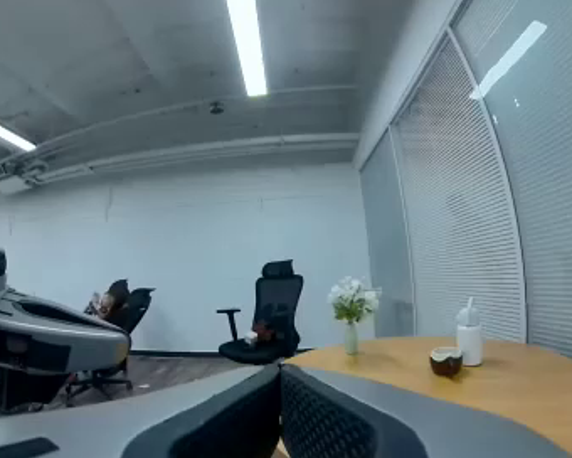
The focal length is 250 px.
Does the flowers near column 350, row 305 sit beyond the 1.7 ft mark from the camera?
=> Yep.
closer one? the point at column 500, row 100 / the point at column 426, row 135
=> The point at column 500, row 100.
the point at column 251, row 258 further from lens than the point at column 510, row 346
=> Yep.
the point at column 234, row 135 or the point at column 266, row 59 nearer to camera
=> The point at column 266, row 59.
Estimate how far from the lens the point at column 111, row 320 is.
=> 5.8 ft.
